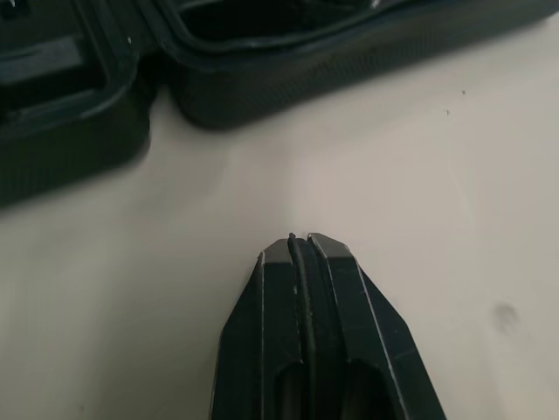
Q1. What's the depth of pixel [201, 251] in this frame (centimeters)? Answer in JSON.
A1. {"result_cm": 9.3}

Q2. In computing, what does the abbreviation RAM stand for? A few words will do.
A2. Random access memory

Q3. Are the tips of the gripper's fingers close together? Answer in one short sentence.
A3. Yes, the fingertips are nearly touching.

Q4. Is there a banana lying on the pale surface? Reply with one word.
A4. No

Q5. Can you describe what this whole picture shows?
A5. A dark gripper with its fingers nearly closed points up from the bottom over a plain, pale surface. Across the top left and top centre is a dark molded plastic object with rounded corners and recessed compartments, which looks like an open case. The pale surface has a few small specks and a faint smudge on the right.

